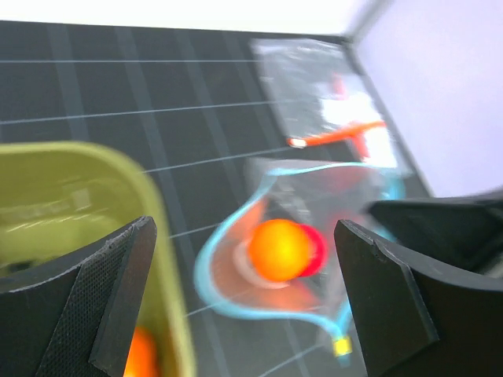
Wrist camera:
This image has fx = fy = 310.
left shift needed to align gripper with the orange fruit near (280, 243)?
A) Yes
B) No
Answer: B
How far should the end effector advance along its axis to be level with the orange fruit near (280, 243)?
A) 9.8 cm
B) 6.2 cm
Answer: A
